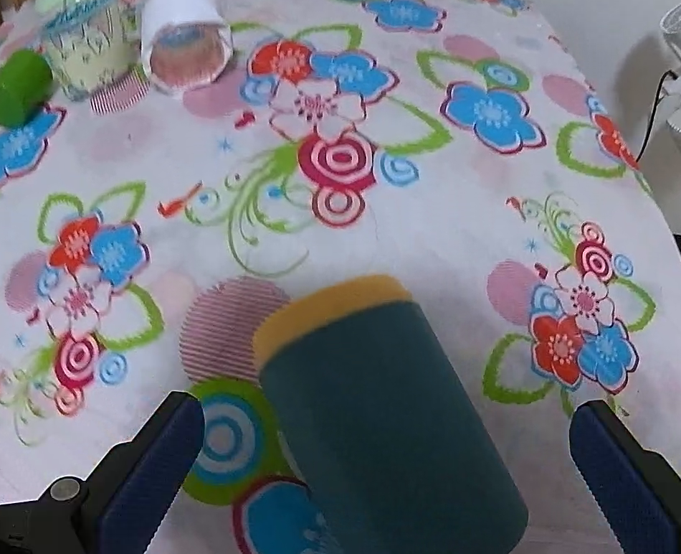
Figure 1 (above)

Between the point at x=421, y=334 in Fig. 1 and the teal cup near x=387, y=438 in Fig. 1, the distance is 4.0 centimetres.
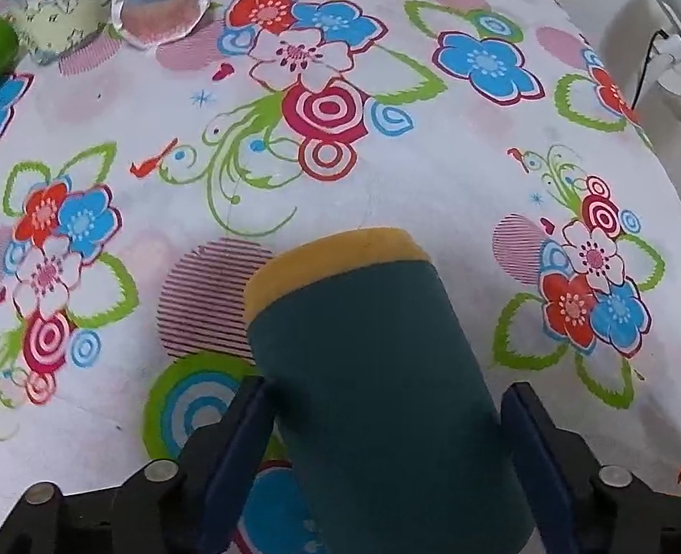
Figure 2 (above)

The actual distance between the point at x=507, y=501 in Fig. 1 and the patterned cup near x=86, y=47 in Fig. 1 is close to 36.7 centimetres.
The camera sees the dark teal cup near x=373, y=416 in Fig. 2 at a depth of 11.0 centimetres.
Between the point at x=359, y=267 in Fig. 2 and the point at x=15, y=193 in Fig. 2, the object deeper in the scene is the point at x=15, y=193 in Fig. 2.
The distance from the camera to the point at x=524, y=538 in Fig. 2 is 10.0 centimetres.
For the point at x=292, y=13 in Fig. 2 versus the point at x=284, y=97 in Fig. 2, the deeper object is the point at x=292, y=13 in Fig. 2.
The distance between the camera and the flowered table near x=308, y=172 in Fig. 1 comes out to 25.3 centimetres.
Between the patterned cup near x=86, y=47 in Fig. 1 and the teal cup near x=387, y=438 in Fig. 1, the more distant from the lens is the patterned cup.
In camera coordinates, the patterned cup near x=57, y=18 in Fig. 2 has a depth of 22.1 centimetres.
